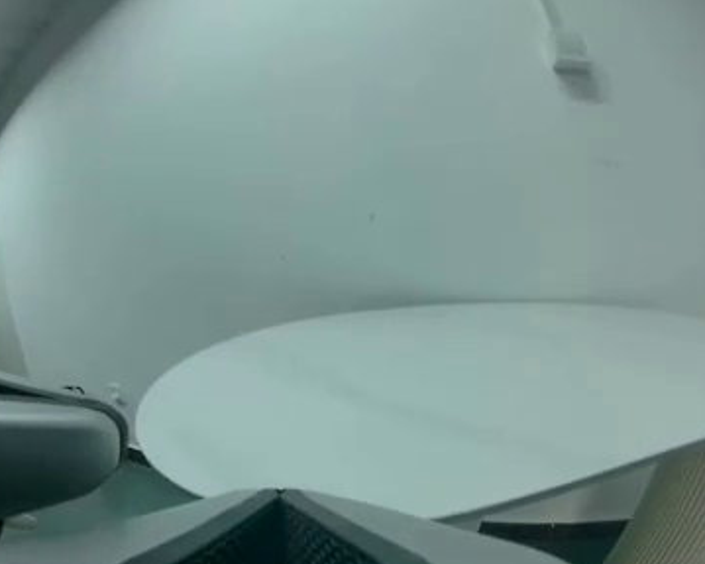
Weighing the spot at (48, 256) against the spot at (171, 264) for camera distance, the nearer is the spot at (171, 264).
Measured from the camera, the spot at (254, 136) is 76.9cm away.
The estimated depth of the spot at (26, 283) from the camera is 115.9cm.
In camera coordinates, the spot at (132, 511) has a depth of 76.1cm.
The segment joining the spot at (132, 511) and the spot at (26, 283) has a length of 151.8cm.
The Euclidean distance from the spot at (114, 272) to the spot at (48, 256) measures 63.5cm.
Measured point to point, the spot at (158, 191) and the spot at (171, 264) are 25.0cm apart.
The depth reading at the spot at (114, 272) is 94.4cm.
